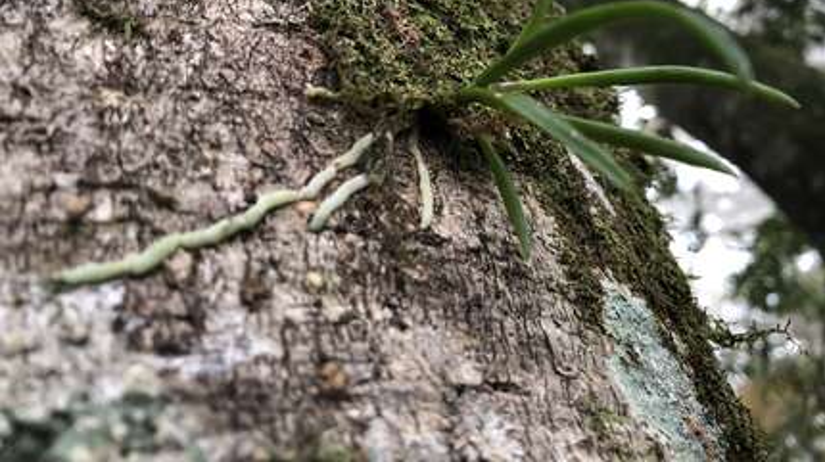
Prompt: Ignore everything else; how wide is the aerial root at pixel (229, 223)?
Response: around 0.003 meters

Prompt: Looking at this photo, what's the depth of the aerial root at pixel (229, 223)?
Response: around 0.252 meters

